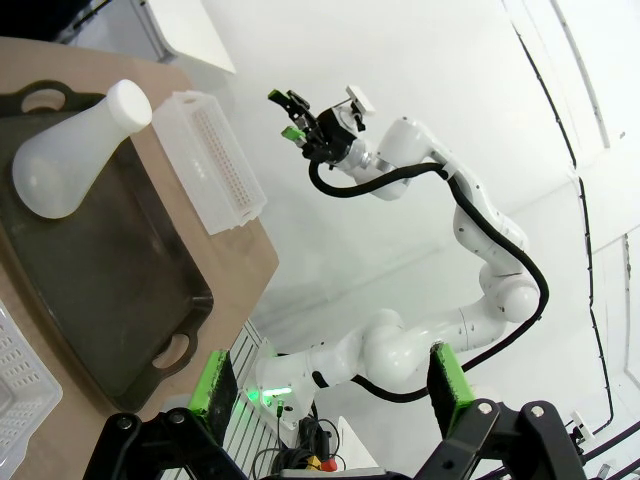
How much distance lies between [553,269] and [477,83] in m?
1.004

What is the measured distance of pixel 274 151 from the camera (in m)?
1.466

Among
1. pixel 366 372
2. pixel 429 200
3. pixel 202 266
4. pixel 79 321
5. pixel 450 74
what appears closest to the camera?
pixel 79 321

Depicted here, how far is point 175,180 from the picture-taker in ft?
2.106

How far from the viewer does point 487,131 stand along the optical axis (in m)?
1.403

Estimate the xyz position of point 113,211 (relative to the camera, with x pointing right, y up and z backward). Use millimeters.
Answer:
(-286, 46, -451)

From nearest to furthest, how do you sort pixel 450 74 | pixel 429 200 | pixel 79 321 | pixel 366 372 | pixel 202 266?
pixel 79 321, pixel 202 266, pixel 366 372, pixel 450 74, pixel 429 200

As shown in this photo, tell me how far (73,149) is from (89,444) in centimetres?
29.0

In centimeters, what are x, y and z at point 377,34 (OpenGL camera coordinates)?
(22.9, 82.4, -125.1)

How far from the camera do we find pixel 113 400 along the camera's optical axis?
31.4cm

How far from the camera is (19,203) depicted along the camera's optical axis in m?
0.298

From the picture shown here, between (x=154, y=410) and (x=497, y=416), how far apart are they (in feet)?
1.341

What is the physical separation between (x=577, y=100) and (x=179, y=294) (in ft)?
5.952

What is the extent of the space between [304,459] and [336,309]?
0.964 metres

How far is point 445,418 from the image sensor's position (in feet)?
0.348

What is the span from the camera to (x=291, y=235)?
162.7 cm

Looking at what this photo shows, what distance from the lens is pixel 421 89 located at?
1345mm

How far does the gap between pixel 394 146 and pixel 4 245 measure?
25.79 inches

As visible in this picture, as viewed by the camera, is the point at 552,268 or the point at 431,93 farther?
the point at 552,268

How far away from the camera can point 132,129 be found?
299 millimetres

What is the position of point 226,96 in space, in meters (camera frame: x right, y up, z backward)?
(-0.374, 0.600, -1.358)

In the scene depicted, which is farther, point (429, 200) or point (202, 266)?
point (429, 200)

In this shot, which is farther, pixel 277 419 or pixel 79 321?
pixel 277 419
